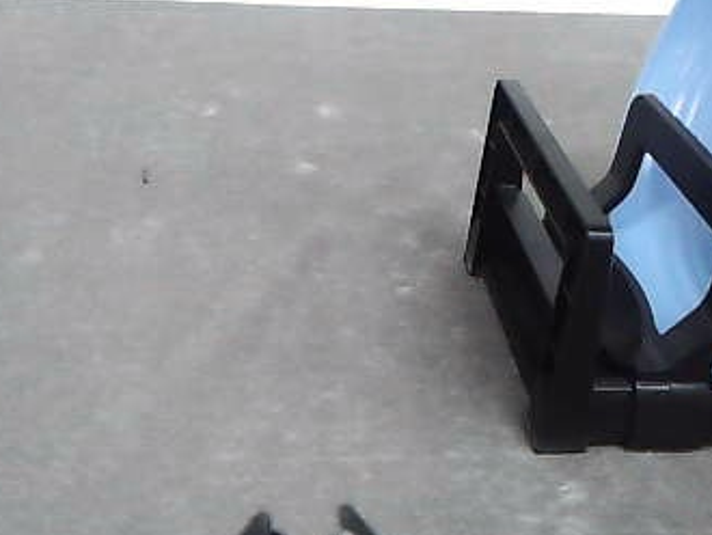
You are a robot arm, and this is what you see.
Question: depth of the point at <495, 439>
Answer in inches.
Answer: 12.5 inches

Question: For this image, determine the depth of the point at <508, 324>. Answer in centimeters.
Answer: 36.7 centimeters

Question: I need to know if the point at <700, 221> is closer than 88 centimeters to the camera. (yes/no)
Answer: Yes

